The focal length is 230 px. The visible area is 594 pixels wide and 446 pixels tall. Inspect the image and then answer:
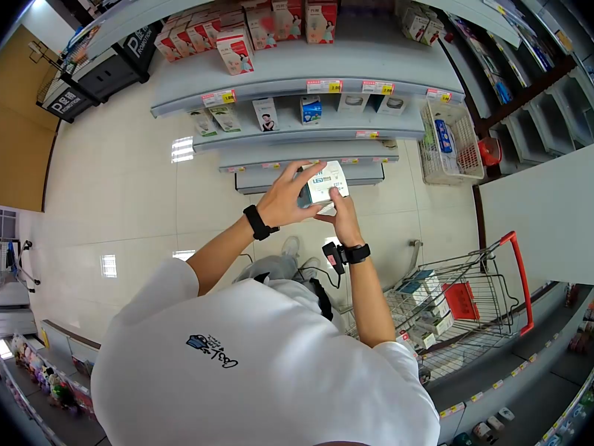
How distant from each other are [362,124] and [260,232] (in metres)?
0.63

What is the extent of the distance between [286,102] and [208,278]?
652mm

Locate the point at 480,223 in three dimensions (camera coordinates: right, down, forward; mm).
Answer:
(1503, 1, 1421)

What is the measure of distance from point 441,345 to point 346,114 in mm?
1173

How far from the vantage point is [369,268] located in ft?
1.45

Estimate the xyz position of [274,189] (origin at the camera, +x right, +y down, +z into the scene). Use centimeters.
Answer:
(-4.0, -6.0, 40.9)

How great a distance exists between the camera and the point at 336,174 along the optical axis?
0.43 meters

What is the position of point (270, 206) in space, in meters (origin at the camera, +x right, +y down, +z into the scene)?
(-0.048, -0.030, 0.411)

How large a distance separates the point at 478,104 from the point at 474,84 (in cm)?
21.7

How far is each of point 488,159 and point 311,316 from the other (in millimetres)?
1883

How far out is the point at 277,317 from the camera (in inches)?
13.69

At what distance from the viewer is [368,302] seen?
0.44m

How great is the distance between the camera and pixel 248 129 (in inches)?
30.44

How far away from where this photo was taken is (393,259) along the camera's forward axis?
1.42 m

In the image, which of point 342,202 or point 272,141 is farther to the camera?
point 272,141

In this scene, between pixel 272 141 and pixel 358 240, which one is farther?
pixel 272 141

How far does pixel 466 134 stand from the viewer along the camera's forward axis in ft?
4.32

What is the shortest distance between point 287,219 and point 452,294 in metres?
0.91

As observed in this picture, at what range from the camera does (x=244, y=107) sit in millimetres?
735

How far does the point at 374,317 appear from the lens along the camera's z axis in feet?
1.41
